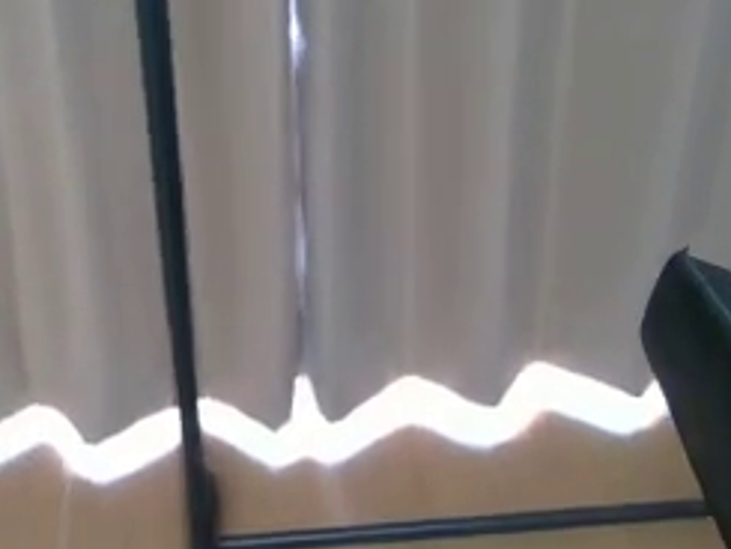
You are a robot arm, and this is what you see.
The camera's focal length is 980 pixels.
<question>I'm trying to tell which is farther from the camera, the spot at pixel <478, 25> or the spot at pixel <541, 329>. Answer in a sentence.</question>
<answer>Between the spot at pixel <541, 329> and the spot at pixel <478, 25>, the one that lies farther from the camera is the spot at pixel <541, 329>.</answer>
